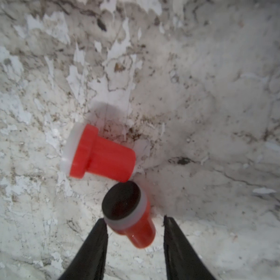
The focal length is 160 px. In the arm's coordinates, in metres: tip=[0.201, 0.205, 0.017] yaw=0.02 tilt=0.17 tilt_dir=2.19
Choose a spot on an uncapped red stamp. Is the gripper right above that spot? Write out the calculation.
Uncapped red stamp: at (127, 215)
Spot straight below the gripper: (132, 228)
Gap right in the image ≈ -0.001 m
Gap up in the image ≈ 0.018 m
Image right, in the arm's axes = (cos(yaw), sin(yaw)) = (cos(0.02), sin(0.02)) = (1.000, 0.020)
Image up, in the arm's axes = (-sin(yaw), cos(yaw)) = (-0.020, 1.000)
Move = gap right · image right + gap up · image up = -0.001 · (1.000, 0.020) + 0.018 · (-0.020, 1.000) = (-0.001, 0.018) m
Target = tip + move = (0.201, 0.205) + (-0.001, 0.018) = (0.200, 0.223) m
Length of the move = √((-0.001)² + 0.018²) = 0.018 m
Lined up (within 0.02 m)? 0.018 < 0.02, so yes
